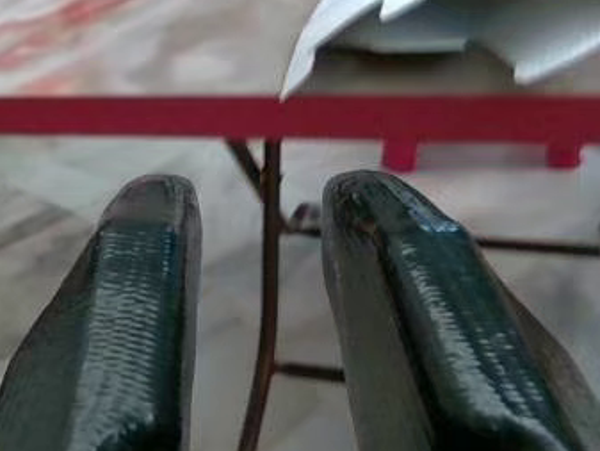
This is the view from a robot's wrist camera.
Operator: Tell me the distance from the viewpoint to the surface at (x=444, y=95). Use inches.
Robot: Approx. 8.1 in.
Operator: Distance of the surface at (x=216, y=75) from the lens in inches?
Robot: Approx. 9.4 in.
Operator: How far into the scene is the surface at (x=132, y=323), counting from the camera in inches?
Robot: Approx. 2.5 in.
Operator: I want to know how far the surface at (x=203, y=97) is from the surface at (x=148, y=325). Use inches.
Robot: Approx. 6.9 in.
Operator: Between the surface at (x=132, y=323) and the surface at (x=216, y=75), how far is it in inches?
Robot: Approx. 7.3 in.
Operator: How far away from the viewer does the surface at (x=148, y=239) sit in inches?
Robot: Approx. 2.9 in.
